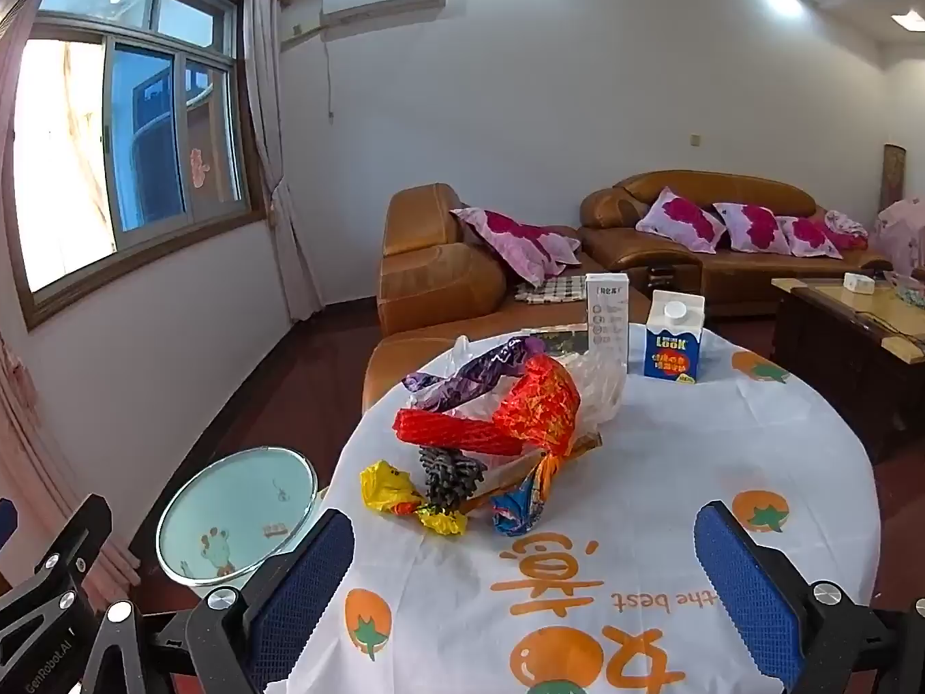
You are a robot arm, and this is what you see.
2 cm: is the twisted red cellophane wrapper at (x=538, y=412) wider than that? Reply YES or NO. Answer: YES
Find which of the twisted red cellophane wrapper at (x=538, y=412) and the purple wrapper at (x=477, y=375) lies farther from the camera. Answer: My answer is the purple wrapper.
